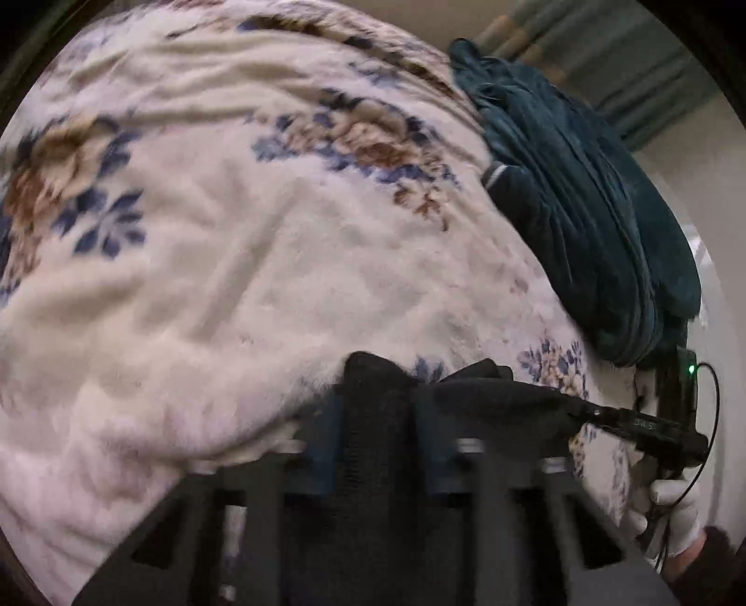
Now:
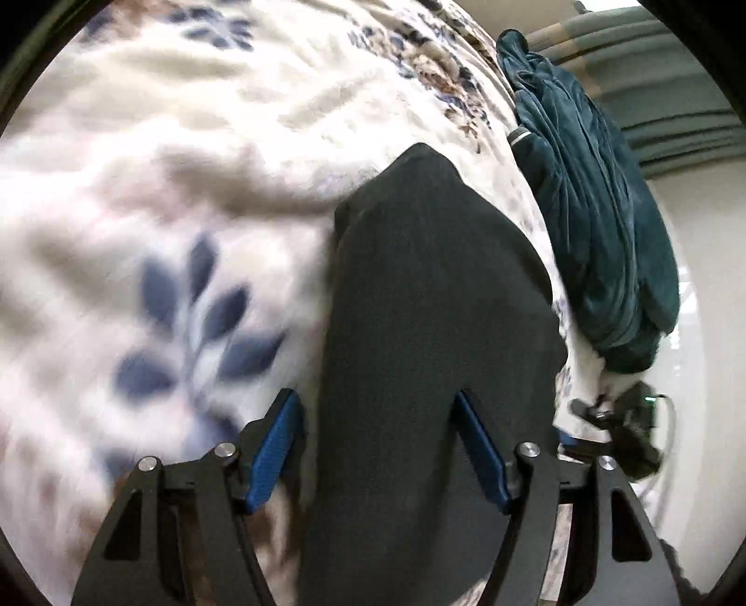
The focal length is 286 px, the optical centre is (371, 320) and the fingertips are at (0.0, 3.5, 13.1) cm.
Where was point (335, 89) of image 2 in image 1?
[244, 254]
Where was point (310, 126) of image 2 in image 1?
[225, 327]
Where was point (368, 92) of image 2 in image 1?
[288, 229]
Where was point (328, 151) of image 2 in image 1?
[250, 361]
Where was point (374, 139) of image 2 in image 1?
[304, 304]
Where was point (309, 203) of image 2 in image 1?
[242, 444]
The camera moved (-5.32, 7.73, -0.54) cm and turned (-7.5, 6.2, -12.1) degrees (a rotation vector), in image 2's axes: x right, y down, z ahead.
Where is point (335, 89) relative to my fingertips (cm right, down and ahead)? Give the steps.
Same point in image 1: (244, 254)
Lens distortion: significant, but it mostly cancels in the depth
Without the rotation = (244, 254) rotated by (7.5, -6.2, 12.1) degrees = (221, 177)
Parallax in x = 221 - 335 = -114 px
Pixels from centre = 221 - 371 = -150 px
Depth = (focal length * move right - pixels from centre * move ahead) / parallax = (286 * (-5.32) - (-150) * (-0.54)) / (-114) = (-1521.52 - 81) / (-114) = -1602.52 / (-114) = 14.1 cm
Right of the camera: about -2.3 cm
Down from the camera: about -15.2 cm
From the fingertips = (right, down, depth) - fingertips = (-2.3, -15.2, 14.1) - (0.0, 3.5, 13.1) = (-2.3, -18.7, 1.0) cm
Would the fingertips close on that exact spot? no
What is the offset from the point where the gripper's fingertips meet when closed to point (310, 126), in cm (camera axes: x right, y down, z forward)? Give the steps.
Same point in image 1: (225, 327)
Lens distortion: too large to triangulate
Estimated depth: about 12.9 cm
Right of the camera: about -3.4 cm
Down from the camera: about -10.8 cm
From the fingertips = (right, down, depth) - fingertips = (-3.4, -10.8, 12.9) - (0.0, 3.5, 13.1) = (-3.4, -14.3, -0.2) cm
Would the fingertips close on that exact spot? no
